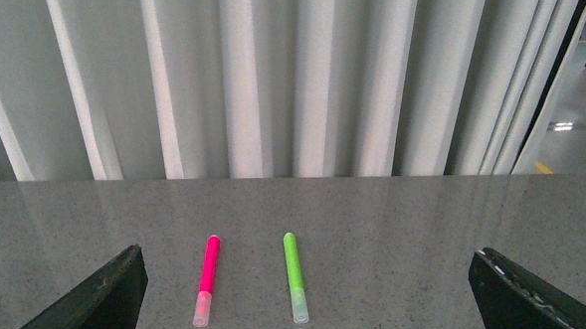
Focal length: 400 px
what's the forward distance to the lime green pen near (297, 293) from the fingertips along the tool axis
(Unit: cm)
Estimated 23.2 centimeters.

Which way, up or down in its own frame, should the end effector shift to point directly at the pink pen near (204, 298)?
In the tool frame, pointing straight at the pink pen near (204, 298) requires the gripper to move down.

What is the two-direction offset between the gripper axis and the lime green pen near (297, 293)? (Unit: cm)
Move 2.4 centimeters to the right and 26.5 centimeters down.

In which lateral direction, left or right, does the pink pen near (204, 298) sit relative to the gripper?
The answer is left.

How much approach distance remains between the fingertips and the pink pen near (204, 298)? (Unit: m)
0.226 meters in the pointing direction.

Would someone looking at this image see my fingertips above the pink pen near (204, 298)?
Yes.

